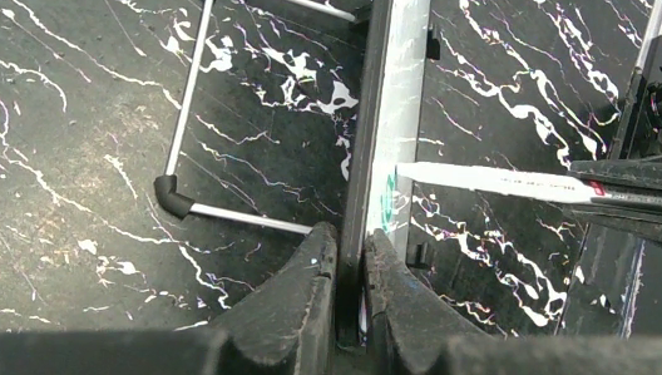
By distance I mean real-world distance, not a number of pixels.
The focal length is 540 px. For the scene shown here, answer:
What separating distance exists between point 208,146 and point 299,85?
0.248 feet

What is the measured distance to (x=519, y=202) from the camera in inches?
16.64

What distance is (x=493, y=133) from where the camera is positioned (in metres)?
0.427

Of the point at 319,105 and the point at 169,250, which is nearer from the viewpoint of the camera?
the point at 169,250

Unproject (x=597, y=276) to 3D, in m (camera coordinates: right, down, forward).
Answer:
(0.225, 0.075, 0.446)

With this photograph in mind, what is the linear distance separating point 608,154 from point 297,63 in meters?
0.317

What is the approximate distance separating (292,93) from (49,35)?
139 millimetres

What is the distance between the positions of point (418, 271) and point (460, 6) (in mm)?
228

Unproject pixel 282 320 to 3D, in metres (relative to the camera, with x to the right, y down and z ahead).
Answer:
(-0.007, 0.020, 0.082)

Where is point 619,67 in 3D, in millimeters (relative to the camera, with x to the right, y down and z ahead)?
(298, -124, 538)

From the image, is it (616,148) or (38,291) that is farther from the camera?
(616,148)

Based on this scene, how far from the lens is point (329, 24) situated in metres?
0.376

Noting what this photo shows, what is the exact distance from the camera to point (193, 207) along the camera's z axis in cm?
30.1

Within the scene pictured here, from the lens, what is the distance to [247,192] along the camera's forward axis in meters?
0.320

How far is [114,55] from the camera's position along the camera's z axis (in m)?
0.303

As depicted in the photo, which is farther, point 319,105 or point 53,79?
point 319,105

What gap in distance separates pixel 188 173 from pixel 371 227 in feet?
0.636

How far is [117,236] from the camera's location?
0.928 feet

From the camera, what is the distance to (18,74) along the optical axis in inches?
10.96

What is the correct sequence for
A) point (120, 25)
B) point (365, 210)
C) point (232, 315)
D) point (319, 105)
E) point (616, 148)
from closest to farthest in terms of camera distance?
point (232, 315) → point (365, 210) → point (120, 25) → point (319, 105) → point (616, 148)

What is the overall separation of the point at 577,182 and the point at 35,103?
25.9 cm

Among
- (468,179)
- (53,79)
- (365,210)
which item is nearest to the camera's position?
(365,210)

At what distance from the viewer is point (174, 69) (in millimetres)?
317
